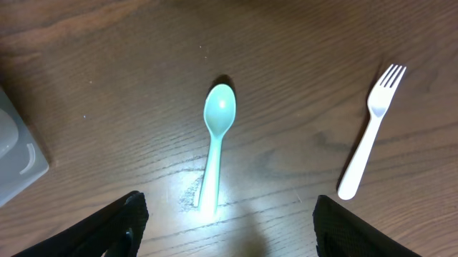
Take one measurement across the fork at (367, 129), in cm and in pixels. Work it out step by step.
Physical size ≈ 15.7 cm
Opposite edges: (340, 197), (394, 65)
Size in pixels = √((394 - 340)² + (197 - 65)²) = 143 px
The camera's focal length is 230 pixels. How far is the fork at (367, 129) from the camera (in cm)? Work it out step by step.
Distance = focal length × physical size / size in pixels = 230 × 15.7 / 143 = 25.3 cm
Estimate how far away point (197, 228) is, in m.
0.29
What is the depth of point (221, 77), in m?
0.24
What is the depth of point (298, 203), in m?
0.28
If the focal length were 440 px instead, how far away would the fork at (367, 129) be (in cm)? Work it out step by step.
Distance = focal length × physical size / size in pixels = 440 × 15.7 / 143 = 48.3 cm
